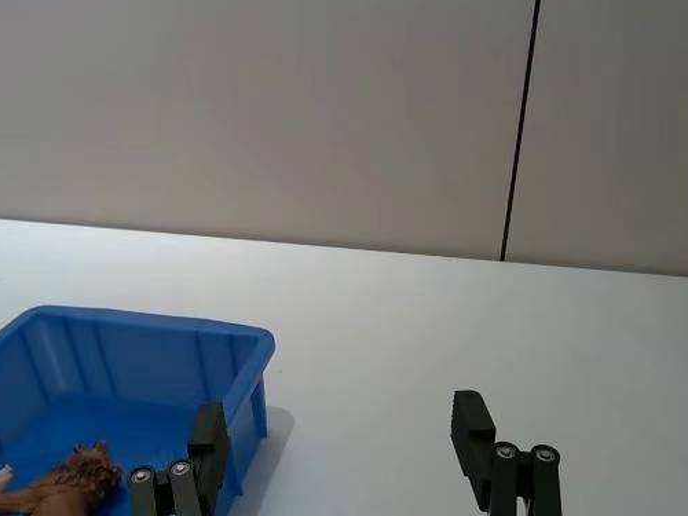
Q1. Given 90 cm, is the spot at column 90, row 62 nearer the camera than that? Reply YES or NO.
A1. YES

Q2. Depth reading at the spot at column 325, row 374? Round it.
A2. Relative to the camera, the spot at column 325, row 374 sits at a depth of 41 cm.

Q3. Determine whether the spot at column 39, row 346 is positioned at a distance of less than 70 cm from the camera. Reply YES or NO.
A3. YES

Q4. Which one's further back, the spot at column 55, row 211 or the spot at column 6, row 313?
A4. Of the spot at column 55, row 211 and the spot at column 6, row 313, the one with the larger depth is the spot at column 55, row 211.

Q5. distance from camera to the spot at column 533, row 194? Round it.
A5. The spot at column 533, row 194 lies at roughly 54 cm from the camera.

Q6. At what distance from the camera does the spot at column 406, row 425 appear? Round it.
A6. The range from the camera to the spot at column 406, row 425 is 37 cm.

Q7. Could you tell me how far apart the spot at column 6, row 313 and the spot at column 533, row 194 really are? Round it.
A7. The real-world distance between the spot at column 6, row 313 and the spot at column 533, row 194 is approximately 51 cm.

Q8. How long would a straight line from the spot at column 55, row 211 to the spot at column 406, row 425 be? Round it.
A8. The direct distance between the spot at column 55, row 211 and the spot at column 406, row 425 works out to 52 cm.

